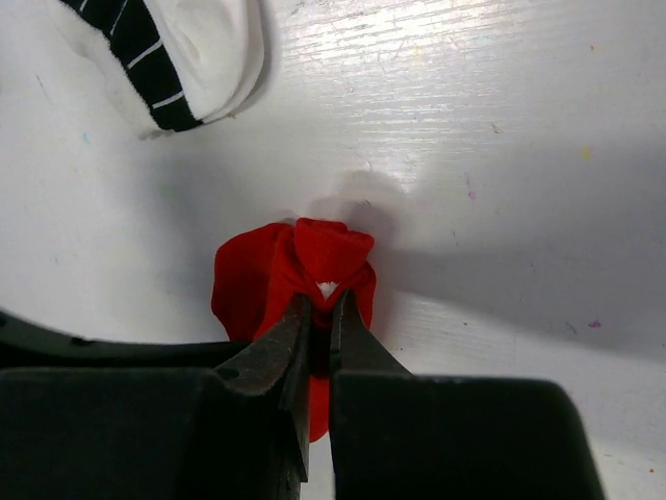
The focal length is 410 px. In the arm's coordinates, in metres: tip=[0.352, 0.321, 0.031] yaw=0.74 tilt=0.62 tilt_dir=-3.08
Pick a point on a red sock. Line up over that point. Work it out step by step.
Red sock: pixel (315, 259)
Spot straight below the gripper: (352, 273)
Error right in the image ≈ -0.002 m
Error up in the image ≈ 0.018 m
Image right, in the arm's axes = (cos(yaw), sin(yaw)) = (cos(0.74), sin(0.74)) = (0.738, 0.674)
Image up, in the arm's axes = (-sin(yaw), cos(yaw)) = (-0.674, 0.738)
Move = error right × image right + error up × image up = -0.002 × (0.738, 0.674) + 0.018 × (-0.674, 0.738) = (-0.014, 0.012) m
New position = tip + move = (0.352, 0.321) + (-0.014, 0.012) = (0.338, 0.333) m
Length of the move = √((-0.014)² + 0.012²) = 0.018 m
Already lined up (within 0.02 m)? 0.018 < 0.02, so yes
